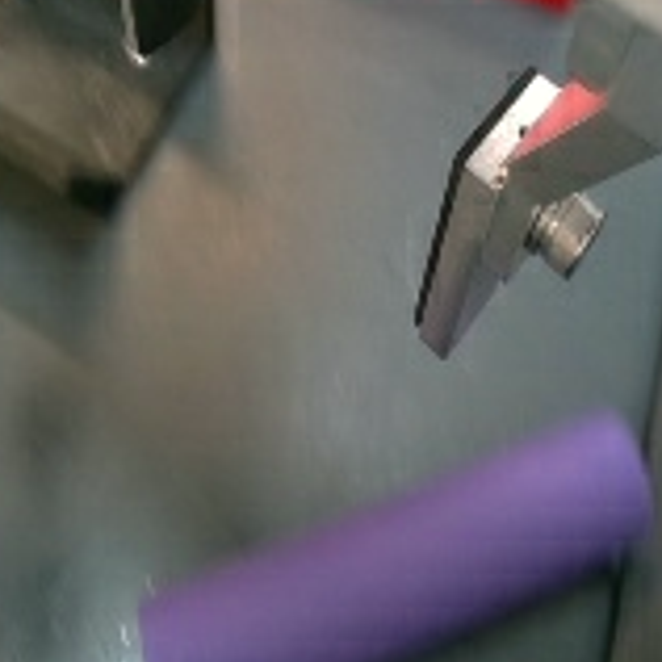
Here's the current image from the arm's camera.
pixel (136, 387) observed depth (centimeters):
22.9
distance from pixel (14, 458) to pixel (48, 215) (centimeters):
7.7
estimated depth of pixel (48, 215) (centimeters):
25.0
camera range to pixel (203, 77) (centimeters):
28.7
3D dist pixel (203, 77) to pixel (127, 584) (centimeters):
16.8
